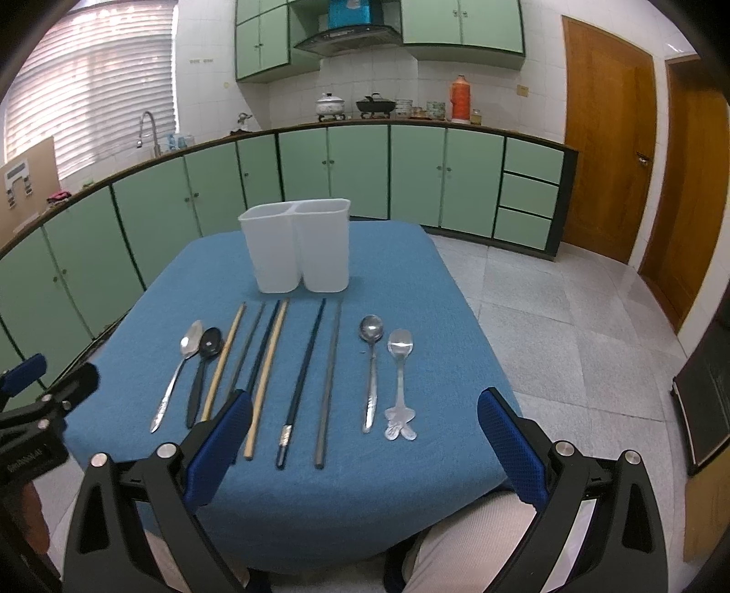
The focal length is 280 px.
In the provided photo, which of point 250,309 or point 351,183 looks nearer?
point 250,309

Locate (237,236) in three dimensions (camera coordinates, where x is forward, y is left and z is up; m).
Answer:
(0.611, 0.307, 0.181)

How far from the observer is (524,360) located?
95.2 centimetres

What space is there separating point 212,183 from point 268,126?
4.505 feet

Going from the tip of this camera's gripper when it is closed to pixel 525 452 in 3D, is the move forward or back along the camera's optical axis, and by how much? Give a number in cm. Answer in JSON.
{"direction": "back", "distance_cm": 6.3}

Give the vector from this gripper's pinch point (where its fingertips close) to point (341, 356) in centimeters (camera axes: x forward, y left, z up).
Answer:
(17.8, 2.7, -1.4)

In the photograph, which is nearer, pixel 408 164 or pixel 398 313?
pixel 398 313

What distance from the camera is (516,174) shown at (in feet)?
4.470

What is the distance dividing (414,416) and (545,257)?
1.823 metres

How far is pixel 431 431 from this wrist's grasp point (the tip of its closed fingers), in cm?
13.8

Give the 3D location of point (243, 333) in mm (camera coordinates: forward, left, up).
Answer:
(340, 157, -28)

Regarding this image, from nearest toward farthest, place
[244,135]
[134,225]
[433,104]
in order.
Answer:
[134,225], [433,104], [244,135]

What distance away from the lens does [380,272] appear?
45.0cm

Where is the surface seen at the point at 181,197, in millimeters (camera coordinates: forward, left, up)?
(1286, 1071, 665)

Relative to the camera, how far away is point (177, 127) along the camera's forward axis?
1.441 m

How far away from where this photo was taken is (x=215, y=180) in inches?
58.22

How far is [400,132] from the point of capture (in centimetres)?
151.4

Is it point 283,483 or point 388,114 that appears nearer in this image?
point 283,483

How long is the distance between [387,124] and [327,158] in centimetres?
52.5

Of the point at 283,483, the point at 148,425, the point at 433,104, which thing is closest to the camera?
the point at 283,483

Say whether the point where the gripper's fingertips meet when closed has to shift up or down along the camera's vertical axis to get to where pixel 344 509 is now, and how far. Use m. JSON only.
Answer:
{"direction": "down", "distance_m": 0.117}

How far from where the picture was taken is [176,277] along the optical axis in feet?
1.552

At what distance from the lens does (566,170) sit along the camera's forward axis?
3.896 feet

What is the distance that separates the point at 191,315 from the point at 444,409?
37.4cm

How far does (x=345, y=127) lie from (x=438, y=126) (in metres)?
0.640

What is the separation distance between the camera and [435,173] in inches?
62.63

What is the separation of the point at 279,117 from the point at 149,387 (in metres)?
2.928
